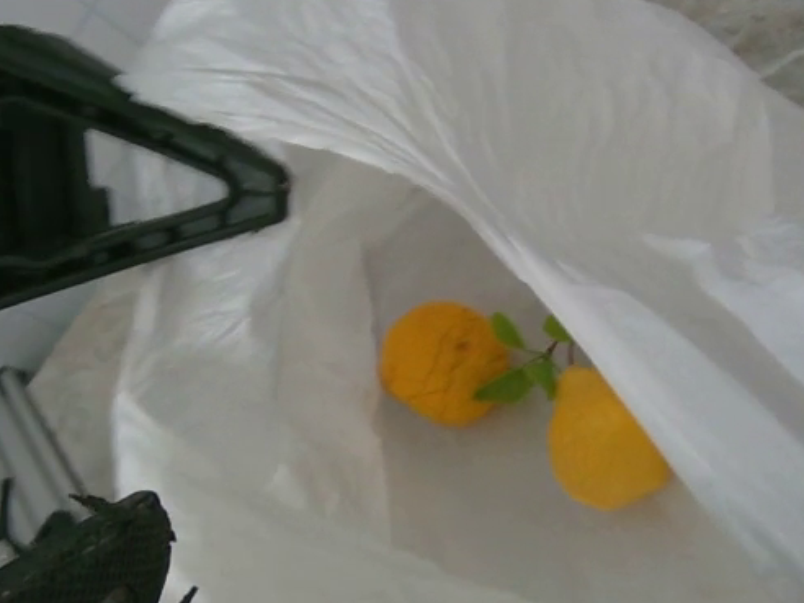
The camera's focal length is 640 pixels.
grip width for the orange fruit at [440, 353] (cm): 5.9
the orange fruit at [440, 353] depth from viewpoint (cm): 32.8
